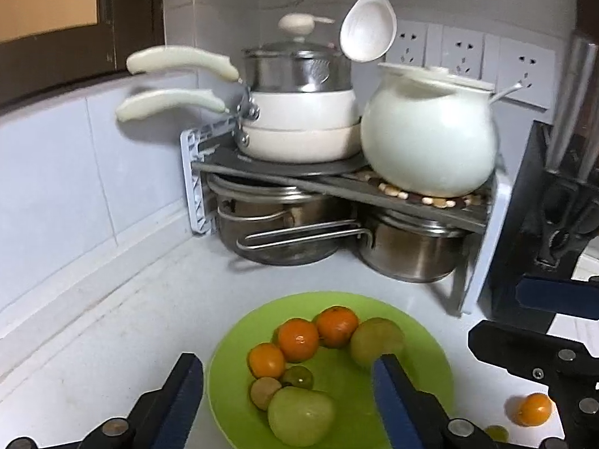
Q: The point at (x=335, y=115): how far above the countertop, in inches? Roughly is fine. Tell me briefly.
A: Measured up from the countertop, the point at (x=335, y=115) is at 8 in.
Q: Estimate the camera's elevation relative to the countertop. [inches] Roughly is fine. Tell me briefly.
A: The camera is 10 in above the countertop.
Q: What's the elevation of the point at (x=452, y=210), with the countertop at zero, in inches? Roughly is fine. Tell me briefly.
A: The point at (x=452, y=210) is 5 in above the countertop.
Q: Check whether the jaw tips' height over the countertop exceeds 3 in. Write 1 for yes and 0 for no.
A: 1
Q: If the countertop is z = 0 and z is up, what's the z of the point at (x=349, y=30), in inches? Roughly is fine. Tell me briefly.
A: The point at (x=349, y=30) is 12 in above the countertop.
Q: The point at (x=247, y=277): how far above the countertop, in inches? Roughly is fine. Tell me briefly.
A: The point at (x=247, y=277) is 0 in above the countertop.
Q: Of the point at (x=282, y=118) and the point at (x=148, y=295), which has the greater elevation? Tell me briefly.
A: Of the point at (x=282, y=118) and the point at (x=148, y=295), the point at (x=282, y=118) is higher.
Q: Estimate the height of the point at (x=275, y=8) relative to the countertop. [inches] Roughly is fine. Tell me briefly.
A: The point at (x=275, y=8) is 13 in above the countertop.
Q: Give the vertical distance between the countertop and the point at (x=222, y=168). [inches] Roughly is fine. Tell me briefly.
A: Measured up from the countertop, the point at (x=222, y=168) is at 5 in.
